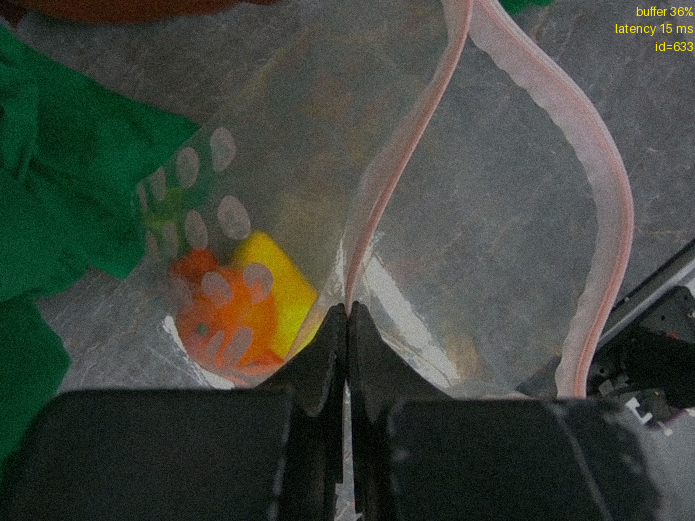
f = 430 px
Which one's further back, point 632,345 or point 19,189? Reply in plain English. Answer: Of the pair point 632,345 and point 19,189, the one farther out is point 632,345.
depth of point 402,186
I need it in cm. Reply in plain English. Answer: The distance between the lens and point 402,186 is 43 cm.
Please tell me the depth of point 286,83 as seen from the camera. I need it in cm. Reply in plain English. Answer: Point 286,83 has a depth from the camera of 40 cm.
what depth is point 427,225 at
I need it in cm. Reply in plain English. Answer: The camera sees point 427,225 at a depth of 44 cm.
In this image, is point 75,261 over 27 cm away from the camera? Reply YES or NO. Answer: YES
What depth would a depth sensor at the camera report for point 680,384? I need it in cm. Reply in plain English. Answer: The range from the camera to point 680,384 is 41 cm.
